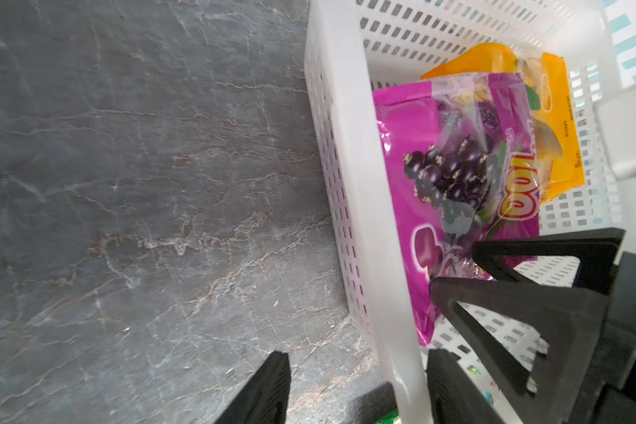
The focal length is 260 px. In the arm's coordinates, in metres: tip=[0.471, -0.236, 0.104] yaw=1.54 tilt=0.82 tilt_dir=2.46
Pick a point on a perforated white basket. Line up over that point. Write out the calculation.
Perforated white basket: at (352, 158)
Where the gripper would land: (282, 322)
Gap right in the image ≈ -0.008 m (measured in the arm's xy plane; from this camera angle, the point appears right of the landing spot)
Gap up in the image ≈ 0.070 m
Image right, in the arm's axes = (cos(yaw), sin(yaw)) = (cos(1.54), sin(1.54)) = (0.031, 1.000)
Image up, in the arm's axes = (-sin(yaw), cos(yaw)) = (-1.000, 0.031)
Move = gap right · image right + gap up · image up = -0.008 · (0.031, 1.000) + 0.070 · (-1.000, 0.031) = (-0.070, -0.006) m
Goal = tip + move = (0.471, -0.236) + (-0.070, -0.006) = (0.401, -0.242) m
Length of the move = √((-0.070)² + (-0.006)²) = 0.070 m
Already lined up (within 0.02 m)? 0.070 ≥ 0.02, so no
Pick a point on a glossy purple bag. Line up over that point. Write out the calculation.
Glossy purple bag: at (420, 130)
Where the gripper would land: (282, 322)
Gap right in the image ≈ 0.051 m
Gap up in the image ≈ 0.105 m
Image right, in the arm's axes = (cos(yaw), sin(yaw)) = (cos(1.54), sin(1.54)) = (0.031, 1.000)
Image up, in the arm's axes = (-sin(yaw), cos(yaw)) = (-1.000, 0.031)
Move = gap right · image right + gap up · image up = 0.051 · (0.031, 1.000) + 0.105 · (-1.000, 0.031) = (-0.103, 0.054) m
Goal = tip + move = (0.471, -0.236) + (-0.103, 0.054) = (0.368, -0.182) m
Length of the move = √((-0.103)² + 0.054²) = 0.116 m
Already lined up (within 0.02 m)? 0.116 ≥ 0.02, so no
